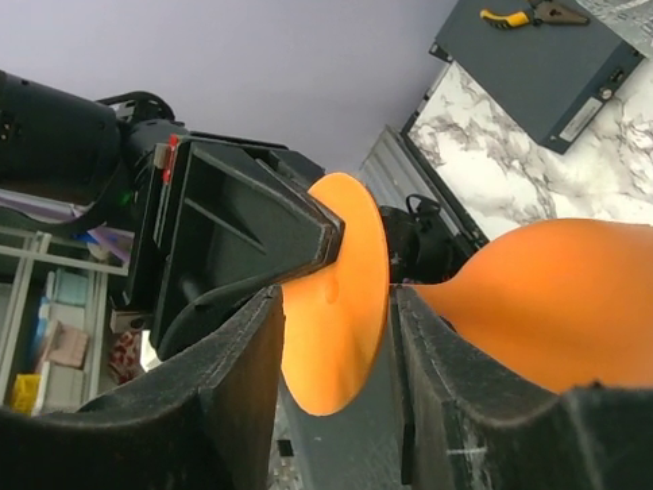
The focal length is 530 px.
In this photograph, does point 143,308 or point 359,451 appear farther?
point 359,451

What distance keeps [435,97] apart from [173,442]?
788mm

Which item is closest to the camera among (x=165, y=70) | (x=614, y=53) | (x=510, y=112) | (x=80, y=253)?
(x=614, y=53)

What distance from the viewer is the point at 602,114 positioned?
53.0cm

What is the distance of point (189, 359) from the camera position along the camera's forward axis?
93mm

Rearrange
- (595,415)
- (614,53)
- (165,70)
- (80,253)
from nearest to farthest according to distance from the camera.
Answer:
(595,415) → (614,53) → (165,70) → (80,253)

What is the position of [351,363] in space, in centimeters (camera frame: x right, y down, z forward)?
(0.7, 3.3, 15.0)

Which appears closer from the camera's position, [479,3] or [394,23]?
[479,3]

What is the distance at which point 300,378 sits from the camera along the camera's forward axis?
0.577 feet

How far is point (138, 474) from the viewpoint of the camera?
56mm

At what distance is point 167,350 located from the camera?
0.236 m

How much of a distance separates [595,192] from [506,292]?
413mm

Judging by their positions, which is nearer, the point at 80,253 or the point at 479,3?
the point at 479,3

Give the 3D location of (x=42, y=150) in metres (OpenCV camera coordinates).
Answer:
(-0.136, -0.046, 0.259)

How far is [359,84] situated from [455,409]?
803mm

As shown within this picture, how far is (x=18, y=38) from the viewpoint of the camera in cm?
66.5

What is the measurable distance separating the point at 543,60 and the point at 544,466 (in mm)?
606

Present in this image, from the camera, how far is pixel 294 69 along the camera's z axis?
775mm

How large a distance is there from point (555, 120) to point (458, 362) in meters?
0.514

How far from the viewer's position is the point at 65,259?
2501 mm

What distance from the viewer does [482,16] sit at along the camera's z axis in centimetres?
64.5

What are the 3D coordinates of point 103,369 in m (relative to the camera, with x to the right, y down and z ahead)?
(-0.972, 0.540, 2.381)

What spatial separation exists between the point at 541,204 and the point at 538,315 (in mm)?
446
